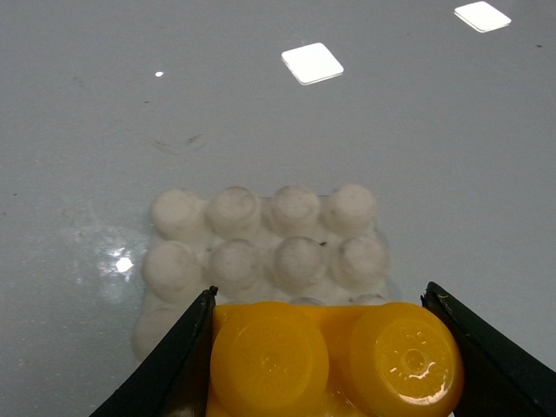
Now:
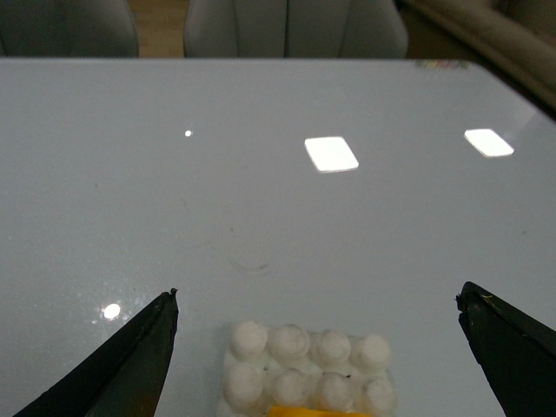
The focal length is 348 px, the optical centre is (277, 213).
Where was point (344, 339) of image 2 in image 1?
[310, 194]
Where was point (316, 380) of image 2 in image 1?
[273, 250]
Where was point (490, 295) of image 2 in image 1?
on the gripper
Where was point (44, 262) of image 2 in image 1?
out of view
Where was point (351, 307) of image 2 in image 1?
[323, 163]
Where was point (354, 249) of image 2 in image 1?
[323, 98]
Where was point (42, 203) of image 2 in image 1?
out of view
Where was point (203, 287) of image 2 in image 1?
[124, 167]
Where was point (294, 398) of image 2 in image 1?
[241, 274]
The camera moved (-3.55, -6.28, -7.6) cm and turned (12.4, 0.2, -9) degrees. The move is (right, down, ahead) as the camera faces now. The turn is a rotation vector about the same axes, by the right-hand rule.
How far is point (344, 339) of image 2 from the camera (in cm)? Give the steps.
Same point in image 1: (310, 194)
Lens distortion: small
Corrected for the turn = (310, 194) rotated by (-12.4, -0.2, 9) degrees = (306, 275)
Disparity in y = 275 − 339 = -64 px
Pixels from centre = 275 − 213 = 62 px
Depth = (focal length × move down − pixels from centre × move ahead) / disparity = (348 × (-6.28) − 62 × (-7.6)) / (-64) = (-2185.44 − (-471.2)) / (-64) = -1714.24 / (-64) = 26.8 cm
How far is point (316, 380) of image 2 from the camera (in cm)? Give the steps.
Same point in image 1: (273, 250)
Lens distortion: small
Corrected for the turn = (273, 250) rotated by (-12.4, -0.2, 9) degrees = (259, 328)
Disparity in x = 259 − 316 = -57 px
Pixels from centre = 259 − 277 = -18 px
Depth = (focal length × move right − pixels from centre × move ahead) / disparity = (348 × (-3.55) − (-18) × (-7.6)) / (-57) = (-1235.4 − 136.8) / (-57) = -1372.2 / (-57) = 24.1 cm
